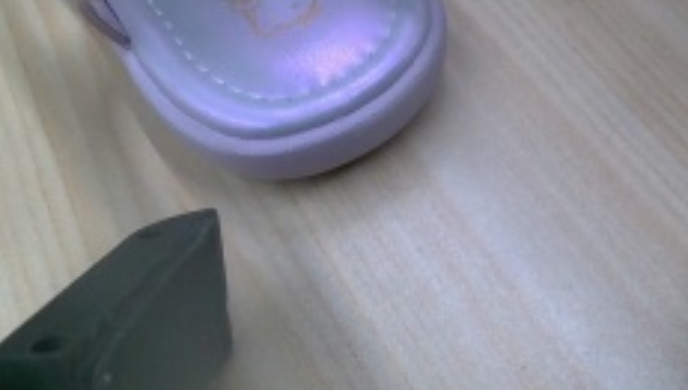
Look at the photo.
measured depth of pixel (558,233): 10.6 cm
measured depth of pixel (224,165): 11.1 cm
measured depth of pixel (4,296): 11.3 cm
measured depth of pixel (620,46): 12.3 cm
